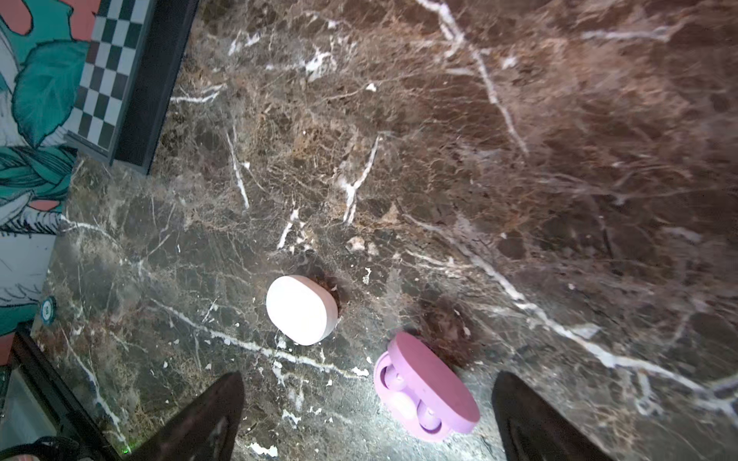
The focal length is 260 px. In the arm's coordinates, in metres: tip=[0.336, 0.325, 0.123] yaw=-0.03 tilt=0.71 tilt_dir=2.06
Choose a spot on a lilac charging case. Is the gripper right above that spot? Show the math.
Lilac charging case: pixel (429, 400)
Going straight down, the gripper lands at: (402, 347)
Offset right in the image ≈ 0.015 m
Offset up in the image ≈ -0.022 m
Image right, in the arm's axes = (cos(yaw), sin(yaw)) = (cos(-0.03), sin(-0.03)) = (1.000, -0.030)
Image up, in the arm's axes = (-sin(yaw), cos(yaw)) = (0.030, 1.000)
Move = offset right · image right + offset up · image up = 0.015 · (1.000, -0.030) + (-0.022) · (0.030, 1.000) = (0.014, -0.022) m
New position = tip + move = (0.336, 0.325) + (0.014, -0.022) = (0.350, 0.303) m
Distance to move = √(0.014² + (-0.022)²) = 0.026 m
Lined up (within 0.02 m)? 0.026 ≥ 0.02, so no
